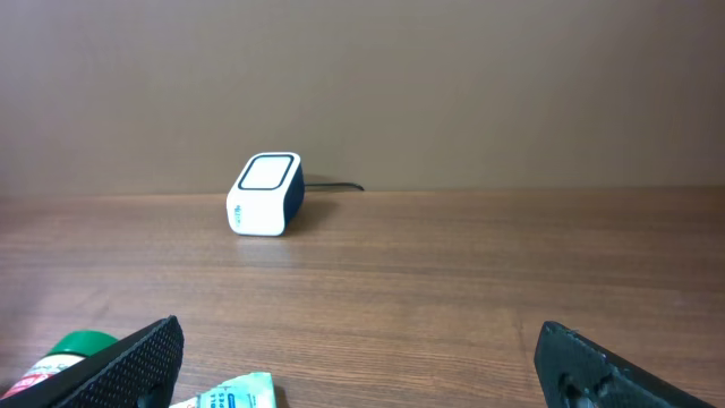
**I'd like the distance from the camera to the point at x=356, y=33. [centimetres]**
53.4 cm, roughly.

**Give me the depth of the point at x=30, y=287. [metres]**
Somewhere near 0.467 m.

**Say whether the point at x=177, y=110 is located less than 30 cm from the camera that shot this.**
no

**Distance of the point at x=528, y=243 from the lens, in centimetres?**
45.4 cm.

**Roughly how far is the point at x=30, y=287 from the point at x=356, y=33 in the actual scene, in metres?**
It comes to 0.553 m.

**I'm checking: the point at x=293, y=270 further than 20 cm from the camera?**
yes

